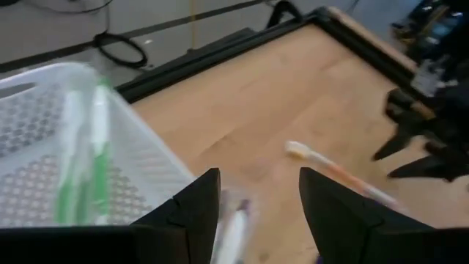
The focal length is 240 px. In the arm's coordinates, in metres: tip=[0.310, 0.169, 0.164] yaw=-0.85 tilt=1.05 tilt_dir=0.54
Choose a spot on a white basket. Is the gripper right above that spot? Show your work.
White basket: at (149, 174)
Going straight down, the gripper lands at: (196, 253)
Error right in the picture ~ -0.060 m
Error up in the picture ~ 0.063 m
Picture right, in the arm's axes = (cos(yaw), sin(yaw)) = (cos(-0.85), sin(-0.85)) = (0.660, -0.751)
Picture up, in the arm's axes = (-sin(yaw), cos(yaw)) = (0.751, 0.660)
Move = error right * picture right + error up * picture up = -0.060 * (0.660, -0.751) + 0.063 * (0.751, 0.660) = (0.008, 0.087) m
Target = tip + move = (0.310, 0.169) + (0.008, 0.087) = (0.318, 0.256) m
Length of the move = sqrt(0.008**2 + 0.087**2) = 0.087 m
Lined up (within 0.02 m)? 0.087 >= 0.02, so no
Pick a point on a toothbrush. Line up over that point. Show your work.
Toothbrush: at (297, 149)
Going straight down, the gripper lands at: (196, 253)
Error right in the picture ~ 0.132 m
Error up in the picture ~ 0.147 m
Picture right, in the arm's axes = (cos(yaw), sin(yaw)) = (cos(-0.85), sin(-0.85)) = (0.660, -0.751)
Picture up, in the arm's axes = (-sin(yaw), cos(yaw)) = (0.751, 0.660)
Move = error right * picture right + error up * picture up = 0.132 * (0.660, -0.751) + 0.147 * (0.751, 0.660) = (0.198, -0.002) m
Target = tip + move = (0.310, 0.169) + (0.198, -0.002) = (0.508, 0.167) m
Length of the move = sqrt(0.198**2 + (-0.002)**2) = 0.198 m
Lined up before moving (within 0.02 m)? 0.198 >= 0.02, so no
